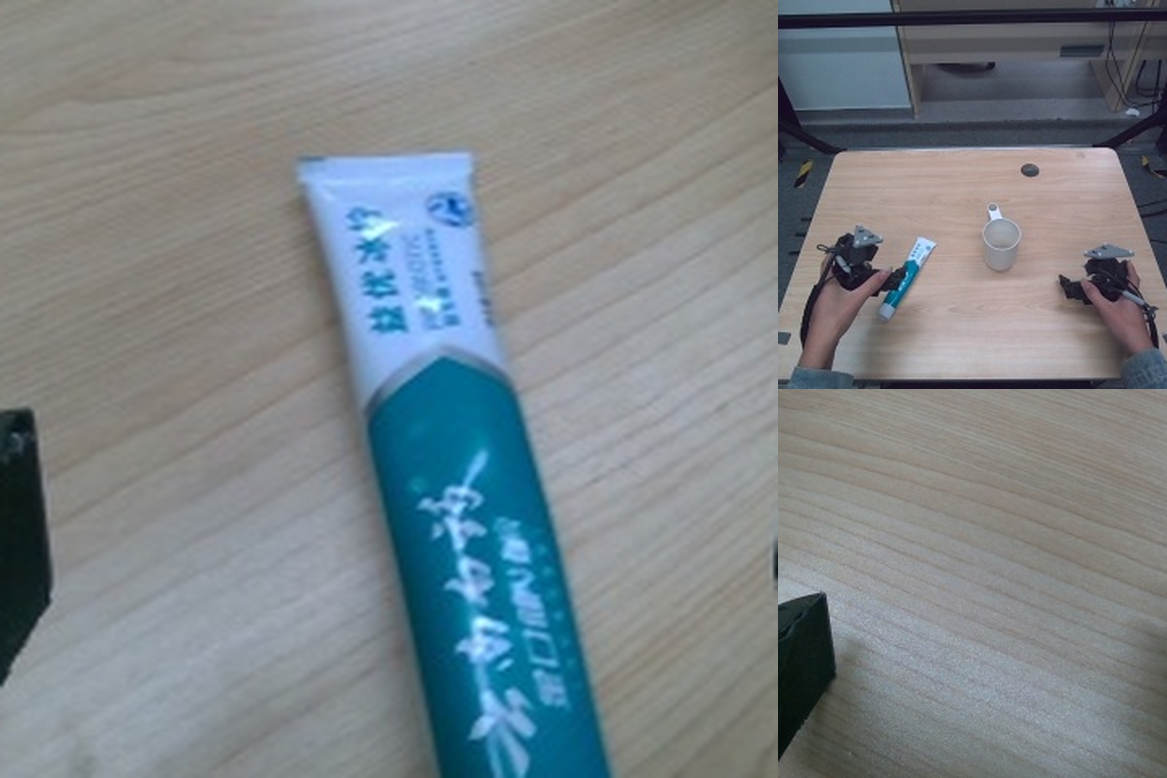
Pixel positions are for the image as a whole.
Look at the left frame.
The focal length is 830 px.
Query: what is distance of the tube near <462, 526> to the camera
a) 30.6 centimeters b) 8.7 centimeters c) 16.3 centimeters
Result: c
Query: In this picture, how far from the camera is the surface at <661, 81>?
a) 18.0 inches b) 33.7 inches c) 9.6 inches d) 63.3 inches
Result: c
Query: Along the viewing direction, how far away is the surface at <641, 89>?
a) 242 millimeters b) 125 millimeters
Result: a
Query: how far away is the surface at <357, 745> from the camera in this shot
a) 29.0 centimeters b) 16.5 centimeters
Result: b
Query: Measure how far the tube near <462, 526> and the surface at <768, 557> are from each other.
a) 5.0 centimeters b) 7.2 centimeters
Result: b
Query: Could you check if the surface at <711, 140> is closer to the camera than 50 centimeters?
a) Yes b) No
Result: a
